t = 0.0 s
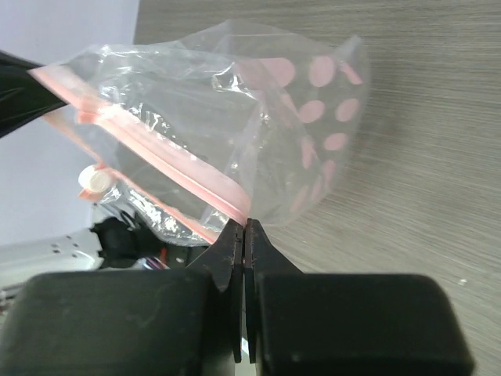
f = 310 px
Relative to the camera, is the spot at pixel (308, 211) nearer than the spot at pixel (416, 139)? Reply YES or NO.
NO
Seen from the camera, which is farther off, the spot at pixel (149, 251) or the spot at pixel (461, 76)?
The spot at pixel (149, 251)
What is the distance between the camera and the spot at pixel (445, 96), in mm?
332 mm
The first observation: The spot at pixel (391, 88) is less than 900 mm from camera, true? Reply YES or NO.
YES
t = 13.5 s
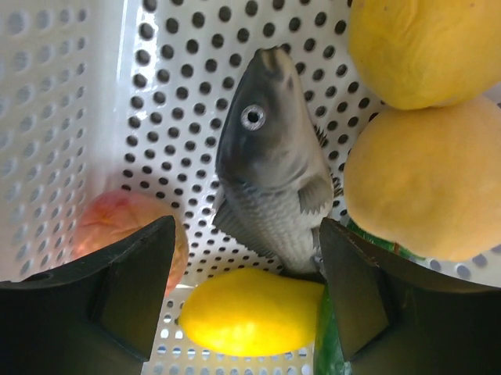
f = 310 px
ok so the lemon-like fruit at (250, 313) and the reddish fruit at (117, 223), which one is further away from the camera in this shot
The lemon-like fruit
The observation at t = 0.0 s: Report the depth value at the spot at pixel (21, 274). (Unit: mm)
431 mm
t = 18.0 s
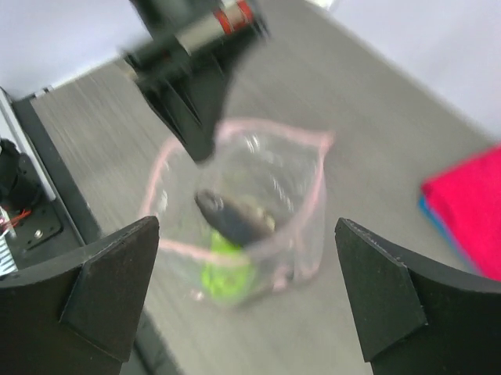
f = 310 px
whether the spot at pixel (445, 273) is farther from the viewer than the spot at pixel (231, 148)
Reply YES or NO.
NO
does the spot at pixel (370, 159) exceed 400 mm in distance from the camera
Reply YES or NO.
YES
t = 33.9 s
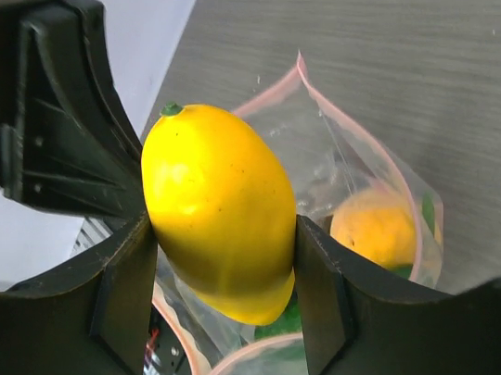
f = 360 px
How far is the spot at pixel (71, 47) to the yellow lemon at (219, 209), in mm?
98 mm
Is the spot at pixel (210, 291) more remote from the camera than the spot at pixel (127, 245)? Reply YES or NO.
YES
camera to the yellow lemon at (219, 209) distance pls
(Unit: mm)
117 mm
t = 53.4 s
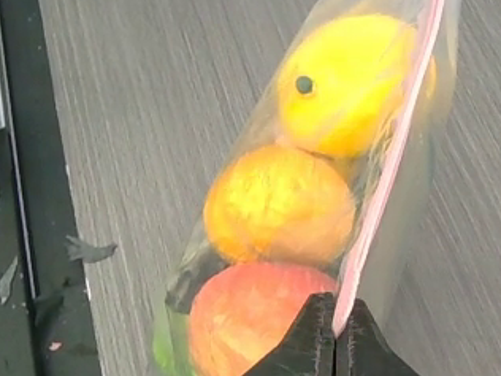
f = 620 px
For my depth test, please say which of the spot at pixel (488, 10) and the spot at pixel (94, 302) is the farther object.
The spot at pixel (488, 10)
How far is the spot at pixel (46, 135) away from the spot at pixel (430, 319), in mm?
340 mm
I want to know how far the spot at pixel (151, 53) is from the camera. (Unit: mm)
571 mm
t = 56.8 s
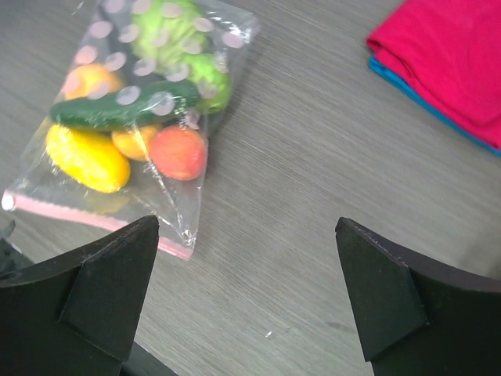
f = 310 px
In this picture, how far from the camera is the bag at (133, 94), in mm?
320 mm
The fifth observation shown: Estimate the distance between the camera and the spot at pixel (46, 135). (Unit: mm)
539 mm
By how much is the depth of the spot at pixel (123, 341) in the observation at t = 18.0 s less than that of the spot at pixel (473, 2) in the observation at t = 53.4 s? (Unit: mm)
486 mm
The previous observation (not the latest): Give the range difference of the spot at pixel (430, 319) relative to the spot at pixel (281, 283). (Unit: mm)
213 mm
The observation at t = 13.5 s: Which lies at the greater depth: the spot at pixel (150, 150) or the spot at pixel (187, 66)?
The spot at pixel (150, 150)
